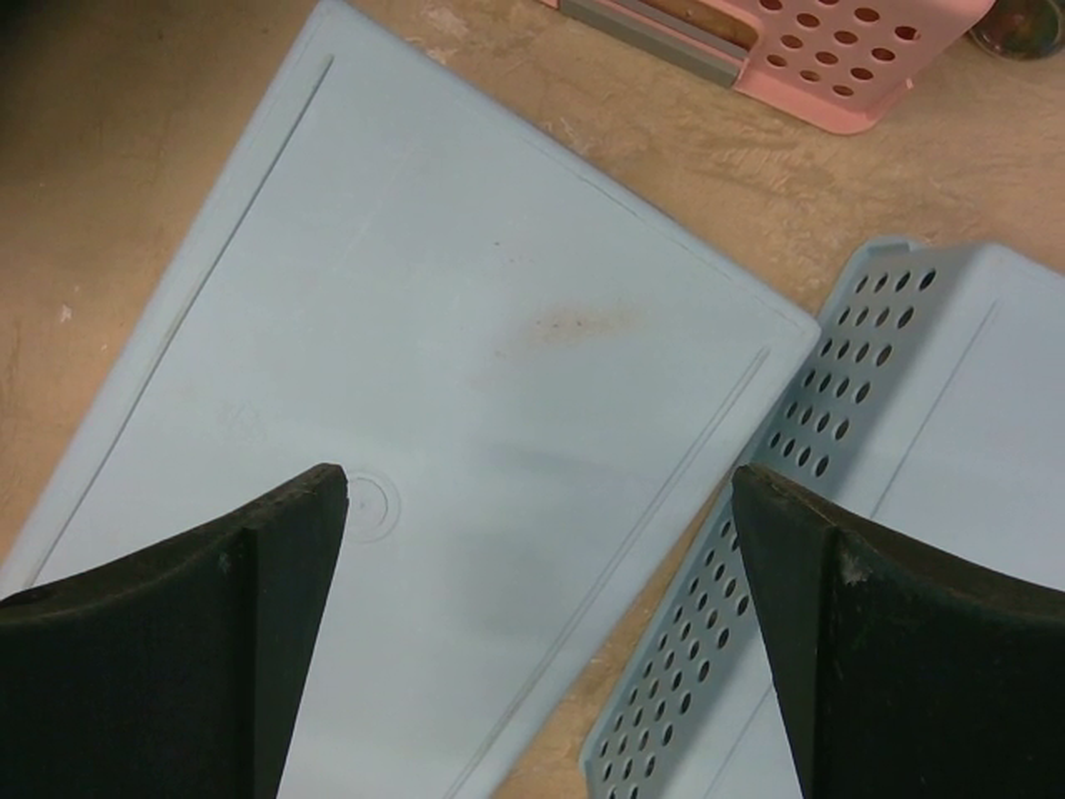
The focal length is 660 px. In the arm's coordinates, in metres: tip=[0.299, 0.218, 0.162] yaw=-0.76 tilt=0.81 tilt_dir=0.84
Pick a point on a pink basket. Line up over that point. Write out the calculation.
Pink basket: at (829, 62)
Where the gripper would land: (547, 441)
Gap right in the picture: about 0.106 m
Gap up in the picture: about 0.138 m
Picture right, in the arm's axes = (cos(yaw), sin(yaw)) = (cos(-0.76), sin(-0.76)) = (0.725, -0.689)
Picture up, in the arm's axes = (-sin(yaw), cos(yaw)) = (0.689, 0.725)
Move = gap right * picture right + gap up * picture up = 0.106 * (0.725, -0.689) + 0.138 * (0.689, 0.725) = (0.172, 0.027) m
New position = tip + move = (0.299, 0.218) + (0.172, 0.027) = (0.471, 0.245) m
Length of the move = sqrt(0.172^2 + 0.027^2) = 0.174 m
Lined up before moving (within 0.02 m)? 0.174 >= 0.02, so no
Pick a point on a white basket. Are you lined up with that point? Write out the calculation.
White basket: at (919, 416)
Where the gripper would land: (547, 441)
Gap right in the picture: about 0.121 m
Gap up in the picture: about 0.008 m
Picture right, in the arm's axes = (cos(yaw), sin(yaw)) = (cos(-0.76), sin(-0.76)) = (0.725, -0.689)
Picture up, in the arm's axes = (-sin(yaw), cos(yaw)) = (0.689, 0.725)
Move = gap right * picture right + gap up * picture up = 0.121 * (0.725, -0.689) + 0.008 * (0.689, 0.725) = (0.093, -0.078) m
New position = tip + move = (0.299, 0.218) + (0.093, -0.078) = (0.392, 0.140) m
Length of the move = sqrt(0.093^2 + (-0.078)^2) = 0.121 m
Lined up (within 0.02 m)? 0.121 >= 0.02, so no
